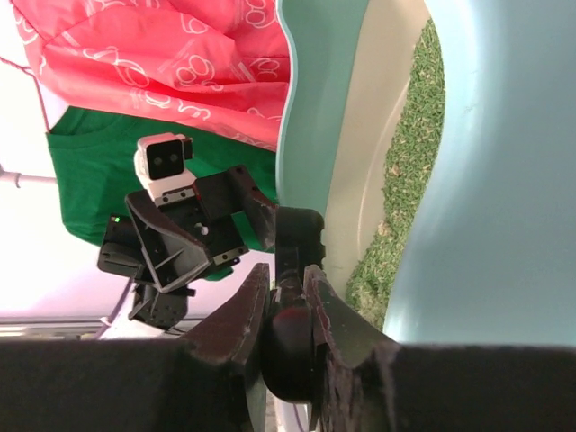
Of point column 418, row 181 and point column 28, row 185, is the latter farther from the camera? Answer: Yes.
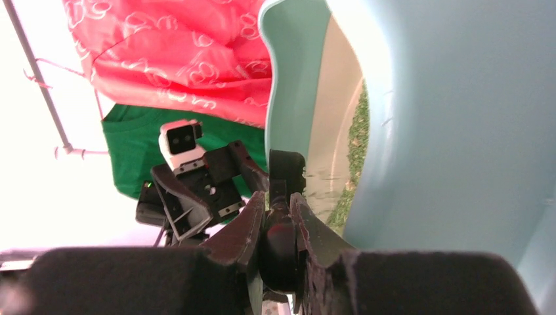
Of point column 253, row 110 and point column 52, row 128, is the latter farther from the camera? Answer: Yes.
